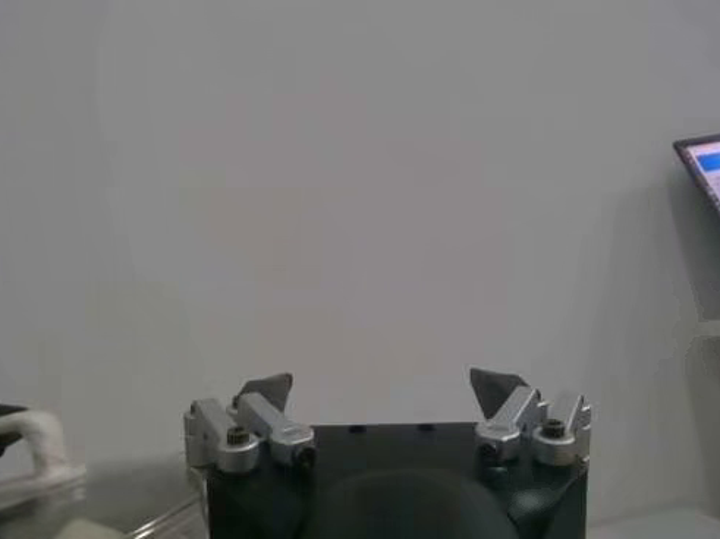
* **point (147, 358) distance to camera:** 62.6 cm.
* **est. distance point (615, 284) to point (103, 448):** 73.3 cm.
* **point (543, 262) distance from viewpoint:** 69.6 cm.
* **dist point (147, 358) to point (543, 262):** 56.0 cm.
* **range point (522, 155) to point (232, 230):** 43.6 cm.
* **point (615, 284) z-depth:** 70.1 cm.
* **point (232, 230) z-depth:** 66.2 cm.
* **farther from viewpoint point (103, 448) vs point (522, 155):** Point (522, 155).
